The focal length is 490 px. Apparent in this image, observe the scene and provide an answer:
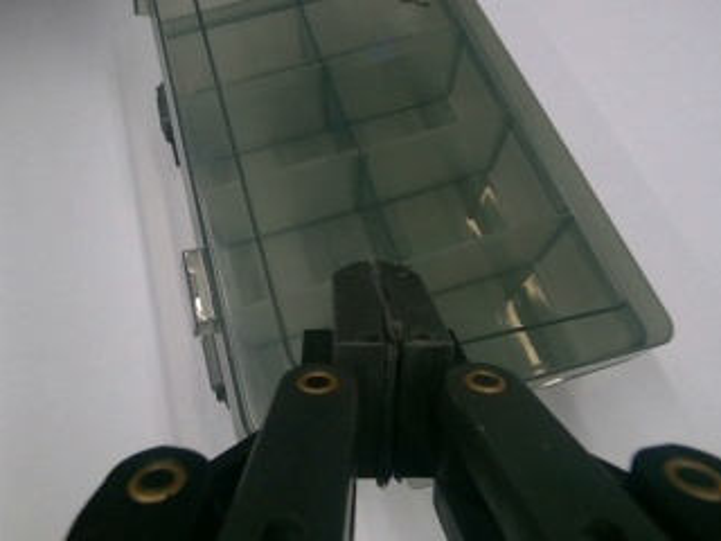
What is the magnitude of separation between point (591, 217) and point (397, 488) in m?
0.140

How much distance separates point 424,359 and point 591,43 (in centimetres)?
24.8

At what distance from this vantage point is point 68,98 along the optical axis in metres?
0.248

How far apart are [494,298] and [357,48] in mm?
121

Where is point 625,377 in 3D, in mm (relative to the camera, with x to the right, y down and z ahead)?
(101, 41, 193)

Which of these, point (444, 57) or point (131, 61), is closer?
point (444, 57)

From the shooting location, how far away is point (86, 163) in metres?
0.232

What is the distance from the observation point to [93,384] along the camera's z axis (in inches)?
7.49

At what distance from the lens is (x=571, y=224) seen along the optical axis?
177 mm

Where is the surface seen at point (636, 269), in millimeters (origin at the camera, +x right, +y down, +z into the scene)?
(113, 0, 208)

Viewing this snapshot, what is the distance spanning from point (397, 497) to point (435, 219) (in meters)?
0.114

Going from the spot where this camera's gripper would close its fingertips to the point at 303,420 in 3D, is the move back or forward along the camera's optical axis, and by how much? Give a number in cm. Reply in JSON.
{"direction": "back", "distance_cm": 5.0}

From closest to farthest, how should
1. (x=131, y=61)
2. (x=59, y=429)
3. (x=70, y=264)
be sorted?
(x=59, y=429) → (x=70, y=264) → (x=131, y=61)

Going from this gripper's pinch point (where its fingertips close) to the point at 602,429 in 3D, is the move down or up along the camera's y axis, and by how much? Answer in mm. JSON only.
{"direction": "down", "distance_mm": 50}

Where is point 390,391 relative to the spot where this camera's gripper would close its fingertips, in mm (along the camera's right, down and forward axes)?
(3, 11, -33)

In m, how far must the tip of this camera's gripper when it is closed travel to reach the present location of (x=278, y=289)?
0.099

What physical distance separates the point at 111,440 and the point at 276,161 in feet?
0.455

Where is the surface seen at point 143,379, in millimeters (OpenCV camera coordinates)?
(-88, 44, 191)

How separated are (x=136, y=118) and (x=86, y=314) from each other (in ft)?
0.345

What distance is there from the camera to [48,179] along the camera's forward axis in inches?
9.00

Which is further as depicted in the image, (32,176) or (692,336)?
(32,176)

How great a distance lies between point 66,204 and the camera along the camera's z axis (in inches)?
8.78

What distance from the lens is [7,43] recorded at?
0.867ft

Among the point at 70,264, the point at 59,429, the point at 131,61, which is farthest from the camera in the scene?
the point at 131,61

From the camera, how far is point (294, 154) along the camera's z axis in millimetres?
231

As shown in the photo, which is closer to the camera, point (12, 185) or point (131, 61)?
point (12, 185)

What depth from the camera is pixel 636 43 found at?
25.8cm
